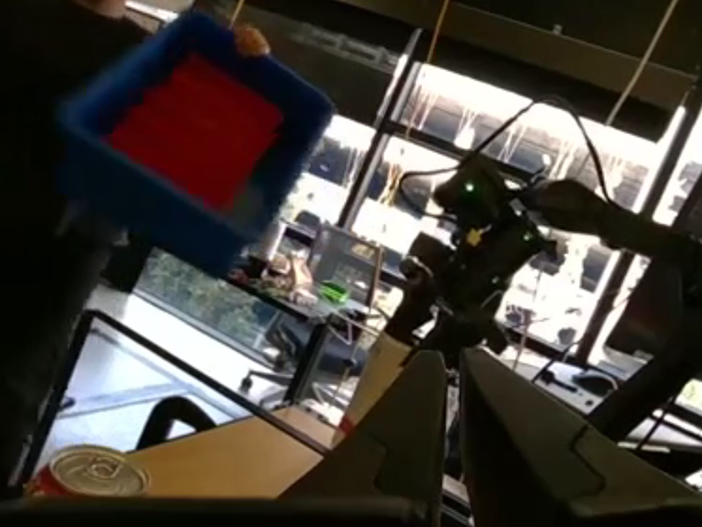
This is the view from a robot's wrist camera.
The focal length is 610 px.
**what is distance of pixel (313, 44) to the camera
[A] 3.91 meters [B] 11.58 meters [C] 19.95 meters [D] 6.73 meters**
A

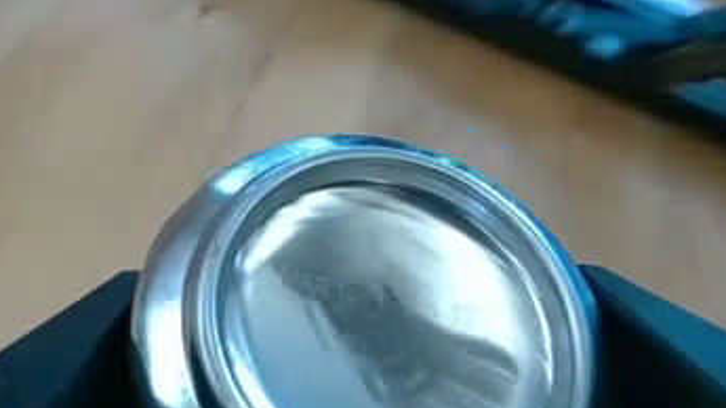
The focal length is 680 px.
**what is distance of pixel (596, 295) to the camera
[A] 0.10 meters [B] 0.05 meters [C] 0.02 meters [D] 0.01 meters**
A

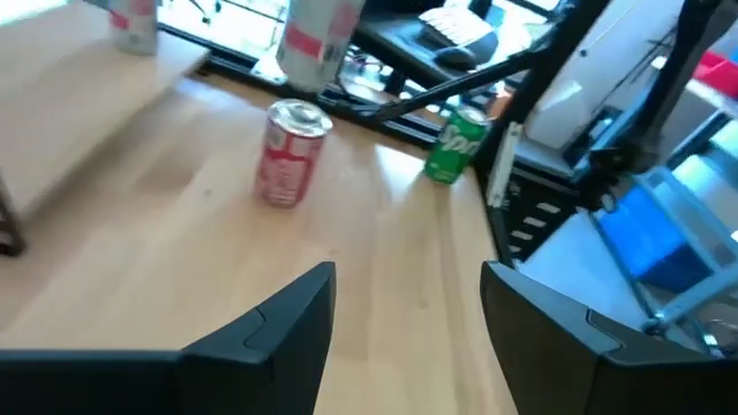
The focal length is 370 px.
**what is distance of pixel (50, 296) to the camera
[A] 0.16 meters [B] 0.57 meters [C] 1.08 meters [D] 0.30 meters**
D

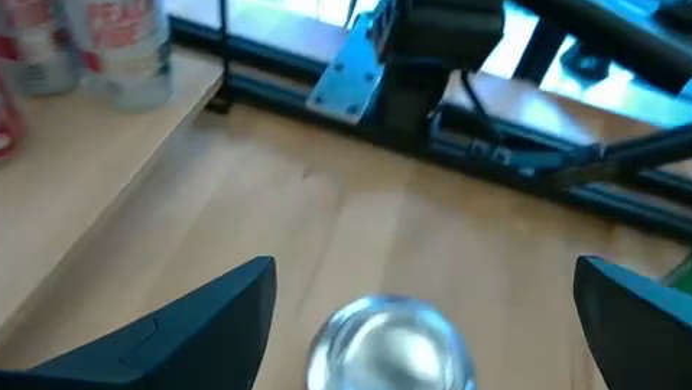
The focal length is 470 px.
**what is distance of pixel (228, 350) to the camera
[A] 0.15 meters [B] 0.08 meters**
B

